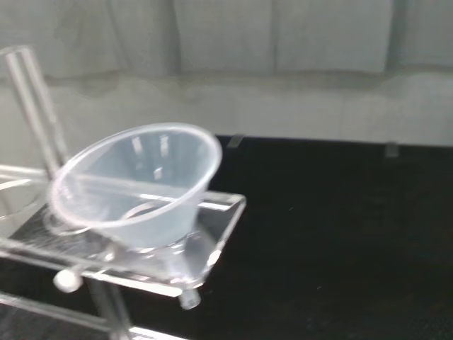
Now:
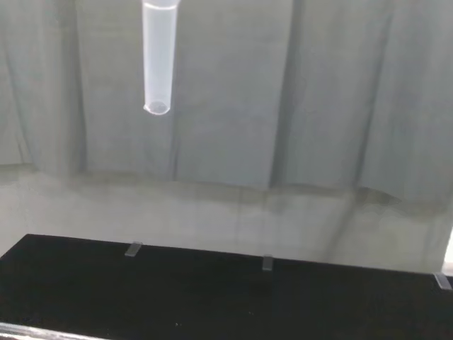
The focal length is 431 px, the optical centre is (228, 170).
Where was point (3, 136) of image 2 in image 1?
[99, 40]
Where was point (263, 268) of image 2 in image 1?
[387, 155]
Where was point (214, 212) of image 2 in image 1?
[319, 110]
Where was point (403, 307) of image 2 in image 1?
out of view
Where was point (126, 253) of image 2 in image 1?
[228, 145]
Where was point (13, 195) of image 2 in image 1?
[115, 104]
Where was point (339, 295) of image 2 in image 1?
out of view
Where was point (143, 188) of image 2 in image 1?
[241, 88]
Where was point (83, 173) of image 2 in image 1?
[180, 75]
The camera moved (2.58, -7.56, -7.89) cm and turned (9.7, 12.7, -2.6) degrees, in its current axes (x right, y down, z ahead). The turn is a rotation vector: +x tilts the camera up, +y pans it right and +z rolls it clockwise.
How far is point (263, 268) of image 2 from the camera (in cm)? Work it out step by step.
Same point in image 1: (387, 155)
Lens distortion: small
Corrected for the turn = (387, 155) rotated by (-9.7, -12.7, 2.6) degrees = (285, 232)
Parallax in y = 232 - 268 = -36 px
Pixels from centre = 232 - 170 = 62 px
Depth = (focal length * move down - pixels from centre * move ahead) / parallax = (431 * (-7.56) - 62 * (-7.89)) / (-36) = (-3258.36 - (-489.18)) / (-36) = -2769.18 / (-36) = 76.9 cm
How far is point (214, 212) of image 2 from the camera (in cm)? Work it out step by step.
Same point in image 1: (319, 110)
Lens distortion: small
Corrected for the turn = (319, 110) rotated by (-9.7, -12.7, 2.6) degrees = (223, 186)
Parallax in y = 186 - 212 = -26 px
Pixels from centre = 186 - 170 = 16 px
Depth = (focal length * move down - pixels from centre * move ahead) / parallax = (431 * (-7.56) - 16 * (-7.89)) / (-26) = (-3258.36 - (-126.24)) / (-26) = -3132.12 / (-26) = 120.5 cm
